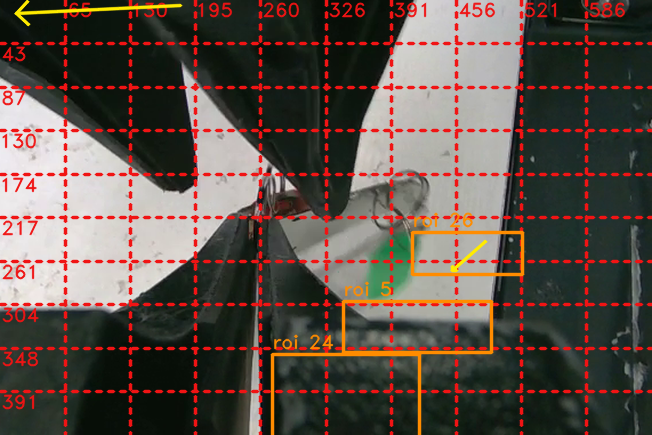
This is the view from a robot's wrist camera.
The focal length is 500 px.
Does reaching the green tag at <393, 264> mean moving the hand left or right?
right
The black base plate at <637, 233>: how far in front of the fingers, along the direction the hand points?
6.5 centimetres
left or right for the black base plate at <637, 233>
right
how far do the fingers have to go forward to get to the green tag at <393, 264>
5.8 centimetres
